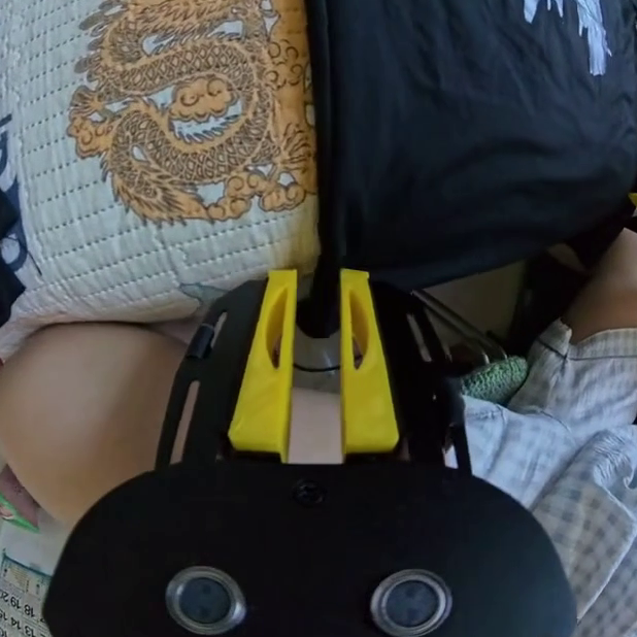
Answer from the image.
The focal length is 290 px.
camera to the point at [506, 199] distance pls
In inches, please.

8.6

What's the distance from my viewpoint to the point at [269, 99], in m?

0.134

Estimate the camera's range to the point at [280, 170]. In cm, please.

15.5

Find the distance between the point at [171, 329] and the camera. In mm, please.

220

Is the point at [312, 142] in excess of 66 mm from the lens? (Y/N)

Y

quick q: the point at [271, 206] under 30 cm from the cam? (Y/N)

Y

